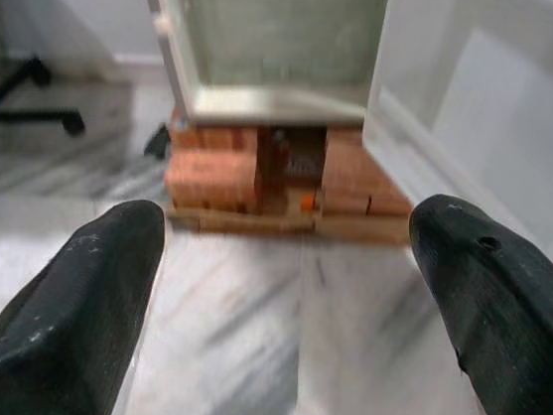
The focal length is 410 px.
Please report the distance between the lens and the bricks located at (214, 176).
Its depth is about 88.9 centimetres.

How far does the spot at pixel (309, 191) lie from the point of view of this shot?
Roughly 100.0 centimetres from the viewpoint.

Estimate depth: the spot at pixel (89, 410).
The spot at pixel (89, 410) sits about 6.7 centimetres away.

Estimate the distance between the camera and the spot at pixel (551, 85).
Somewhere near 39.7 centimetres.

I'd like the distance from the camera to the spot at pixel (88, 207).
The spot at pixel (88, 207) sits about 100.5 centimetres away.

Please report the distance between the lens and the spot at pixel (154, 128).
Approximately 117.3 centimetres.

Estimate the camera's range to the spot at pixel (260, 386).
About 74.6 centimetres from the camera.

